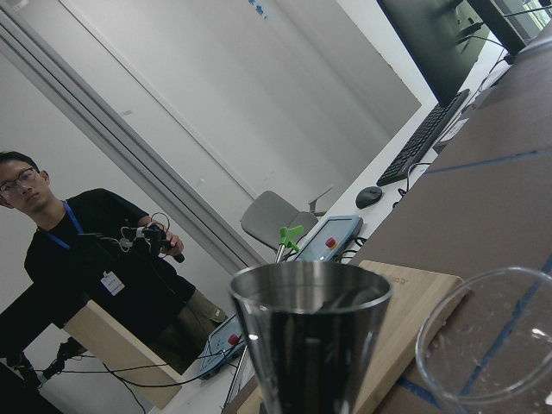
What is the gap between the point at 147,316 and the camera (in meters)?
1.641

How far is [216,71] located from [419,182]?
2.141 m

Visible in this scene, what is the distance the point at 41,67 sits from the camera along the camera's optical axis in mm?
626

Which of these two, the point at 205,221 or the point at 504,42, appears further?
the point at 504,42

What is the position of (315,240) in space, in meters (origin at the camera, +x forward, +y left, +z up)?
(1.275, -0.124, -0.098)

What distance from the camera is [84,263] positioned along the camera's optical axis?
1.199 meters

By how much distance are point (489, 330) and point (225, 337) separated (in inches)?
36.42

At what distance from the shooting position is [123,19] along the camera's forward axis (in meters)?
2.509

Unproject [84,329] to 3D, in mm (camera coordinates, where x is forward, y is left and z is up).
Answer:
(1193, 572, -357)

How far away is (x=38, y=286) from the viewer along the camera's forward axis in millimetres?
1167

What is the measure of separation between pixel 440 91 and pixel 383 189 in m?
0.382

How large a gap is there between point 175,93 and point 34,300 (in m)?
1.744

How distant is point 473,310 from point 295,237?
92.7 centimetres

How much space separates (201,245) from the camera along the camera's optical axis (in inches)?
27.10

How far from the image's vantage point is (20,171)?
5.423 feet

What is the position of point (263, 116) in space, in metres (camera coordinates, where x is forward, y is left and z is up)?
(2.746, 0.087, 0.639)

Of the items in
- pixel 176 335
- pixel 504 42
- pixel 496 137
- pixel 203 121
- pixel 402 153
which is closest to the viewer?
pixel 496 137

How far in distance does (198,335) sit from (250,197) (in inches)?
47.14

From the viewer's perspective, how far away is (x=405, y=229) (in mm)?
717

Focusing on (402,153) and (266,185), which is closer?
(402,153)

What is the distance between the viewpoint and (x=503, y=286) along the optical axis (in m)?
0.445

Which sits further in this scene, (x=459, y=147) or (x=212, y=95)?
(x=212, y=95)

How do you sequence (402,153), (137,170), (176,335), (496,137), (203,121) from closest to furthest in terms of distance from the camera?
(137,170) → (496,137) → (402,153) → (176,335) → (203,121)
